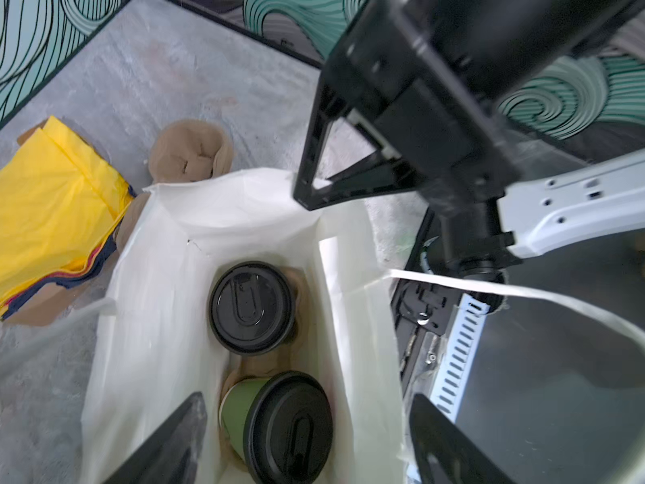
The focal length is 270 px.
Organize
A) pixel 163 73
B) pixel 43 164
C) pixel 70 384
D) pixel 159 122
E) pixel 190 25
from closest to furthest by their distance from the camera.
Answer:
pixel 70 384, pixel 43 164, pixel 159 122, pixel 163 73, pixel 190 25

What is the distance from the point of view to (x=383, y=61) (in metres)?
0.093

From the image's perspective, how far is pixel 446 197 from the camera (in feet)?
0.429

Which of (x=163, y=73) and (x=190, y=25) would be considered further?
(x=190, y=25)

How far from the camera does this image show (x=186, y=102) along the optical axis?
0.495 meters

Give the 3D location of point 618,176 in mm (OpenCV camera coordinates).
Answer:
(233, -48, 229)

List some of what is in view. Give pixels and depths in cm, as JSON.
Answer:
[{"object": "white bag", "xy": [160, 293], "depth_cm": 16.9}]

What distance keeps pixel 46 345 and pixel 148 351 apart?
0.342 meters

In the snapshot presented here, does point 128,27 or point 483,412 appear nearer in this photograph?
point 483,412

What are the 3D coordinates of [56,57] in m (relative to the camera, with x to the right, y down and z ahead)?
(-0.519, -0.337, 0.505)

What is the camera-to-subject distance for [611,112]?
47.7 cm

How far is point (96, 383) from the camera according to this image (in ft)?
0.400

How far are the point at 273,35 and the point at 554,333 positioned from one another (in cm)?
73.9

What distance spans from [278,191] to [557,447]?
47.7 cm

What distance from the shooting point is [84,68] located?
50.1cm

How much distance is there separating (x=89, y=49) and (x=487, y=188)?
744 millimetres

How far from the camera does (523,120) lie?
54.6 cm

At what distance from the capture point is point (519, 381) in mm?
388
